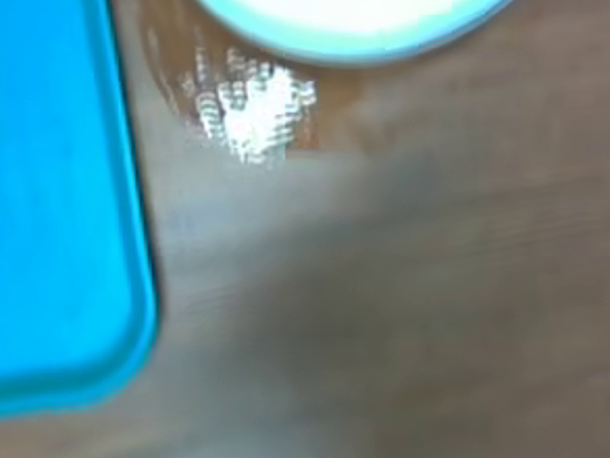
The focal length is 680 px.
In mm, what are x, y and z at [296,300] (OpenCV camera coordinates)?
(-5, 35, 331)

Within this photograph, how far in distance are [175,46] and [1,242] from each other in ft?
0.428

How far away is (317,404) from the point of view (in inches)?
13.12

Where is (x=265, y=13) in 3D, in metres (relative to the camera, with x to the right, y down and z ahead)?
(-0.019, -0.098, 0.312)

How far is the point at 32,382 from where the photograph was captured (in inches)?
12.73

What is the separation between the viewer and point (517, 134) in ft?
1.097

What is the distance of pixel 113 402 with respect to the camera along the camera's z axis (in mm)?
328

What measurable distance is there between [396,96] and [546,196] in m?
0.082

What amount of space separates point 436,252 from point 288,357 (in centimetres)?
8.5

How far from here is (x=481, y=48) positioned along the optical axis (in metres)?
0.332

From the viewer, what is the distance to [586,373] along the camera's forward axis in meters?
0.340

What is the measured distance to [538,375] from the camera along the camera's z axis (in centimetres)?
33.8

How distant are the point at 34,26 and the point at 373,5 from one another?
0.162 meters

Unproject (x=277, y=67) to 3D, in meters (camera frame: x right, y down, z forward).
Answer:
(-0.014, -0.076, 0.327)

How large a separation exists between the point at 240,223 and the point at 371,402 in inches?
4.22

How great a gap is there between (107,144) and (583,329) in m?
0.240

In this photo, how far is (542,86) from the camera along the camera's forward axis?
334 mm

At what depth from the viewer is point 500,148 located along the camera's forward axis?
33.4 cm
